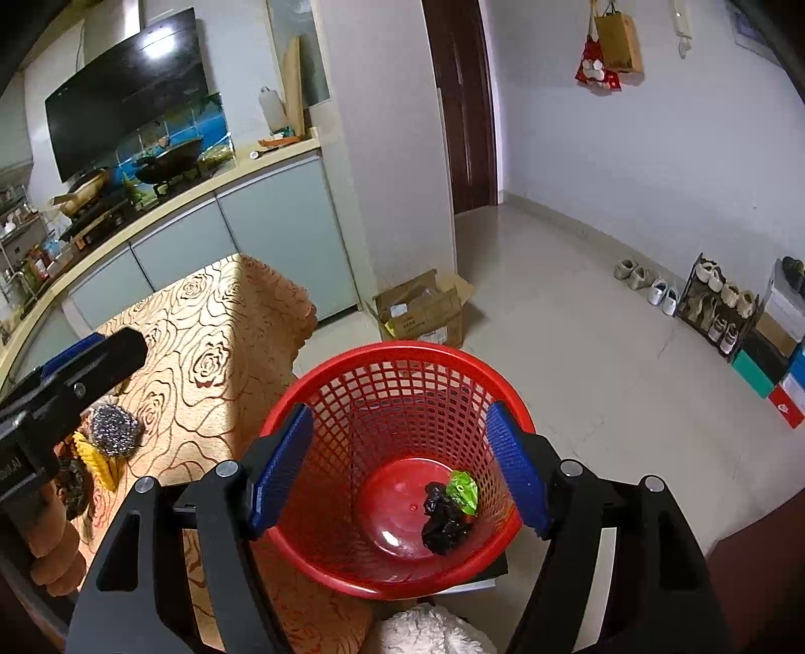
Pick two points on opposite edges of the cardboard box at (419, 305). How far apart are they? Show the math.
Physical size ≈ 29.4 cm
Endpoints: (374, 301), (461, 310)
Apparent size = sqrt((461 - 374)^2 + (310 - 301)^2) = 87 px
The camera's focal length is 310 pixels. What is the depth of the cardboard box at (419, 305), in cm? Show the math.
Depth = focal length * physical size / apparent size = 310 * 29.4 / 87 = 104.8 cm
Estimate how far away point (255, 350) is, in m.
0.369
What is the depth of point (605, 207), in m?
1.404
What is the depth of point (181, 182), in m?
0.916
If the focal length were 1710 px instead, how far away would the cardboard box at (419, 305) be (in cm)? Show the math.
Depth = focal length * physical size / apparent size = 1710 * 29.4 / 87 = 577.9 cm
